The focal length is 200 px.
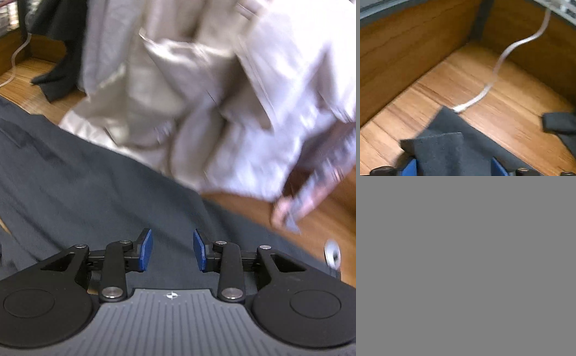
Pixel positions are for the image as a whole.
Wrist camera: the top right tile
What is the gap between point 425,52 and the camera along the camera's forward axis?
26.1 cm

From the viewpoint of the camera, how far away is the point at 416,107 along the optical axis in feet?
0.815

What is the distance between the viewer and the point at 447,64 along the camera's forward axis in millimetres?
322

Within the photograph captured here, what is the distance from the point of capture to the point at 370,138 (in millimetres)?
202

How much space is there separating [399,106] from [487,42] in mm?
216

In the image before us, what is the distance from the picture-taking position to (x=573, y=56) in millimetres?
320

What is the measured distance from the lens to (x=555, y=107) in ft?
1.096

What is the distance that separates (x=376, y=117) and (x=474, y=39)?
240mm

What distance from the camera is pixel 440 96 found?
10.76 inches

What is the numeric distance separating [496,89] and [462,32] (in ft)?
0.371

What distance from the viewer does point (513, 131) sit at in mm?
271

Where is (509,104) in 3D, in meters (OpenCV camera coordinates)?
(0.062, 0.025, 0.303)

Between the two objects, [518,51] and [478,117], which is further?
[518,51]

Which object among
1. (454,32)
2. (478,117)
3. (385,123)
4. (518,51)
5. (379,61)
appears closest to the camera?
(379,61)

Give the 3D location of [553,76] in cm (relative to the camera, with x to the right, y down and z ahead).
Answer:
(15.9, -2.4, 35.6)

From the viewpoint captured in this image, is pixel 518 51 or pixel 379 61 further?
pixel 518 51

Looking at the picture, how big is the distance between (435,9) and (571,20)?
0.734 feet
